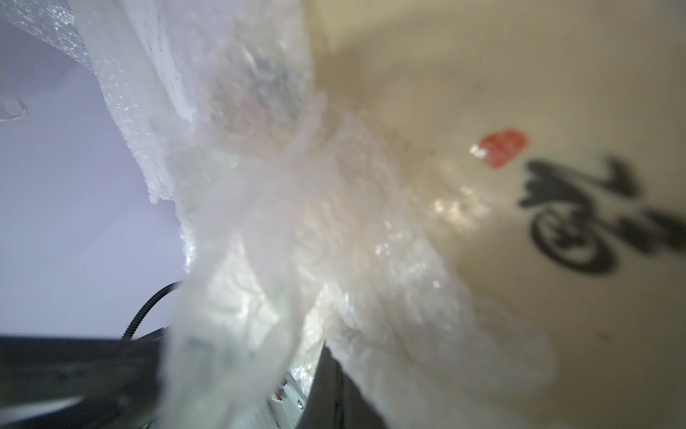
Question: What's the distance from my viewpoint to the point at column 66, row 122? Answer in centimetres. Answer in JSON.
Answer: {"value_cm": 38.7}

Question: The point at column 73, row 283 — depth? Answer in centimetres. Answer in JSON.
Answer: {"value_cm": 40.2}

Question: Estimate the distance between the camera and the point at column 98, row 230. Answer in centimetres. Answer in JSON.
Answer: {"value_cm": 41.3}

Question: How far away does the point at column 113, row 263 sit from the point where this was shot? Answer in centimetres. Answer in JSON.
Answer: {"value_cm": 42.9}

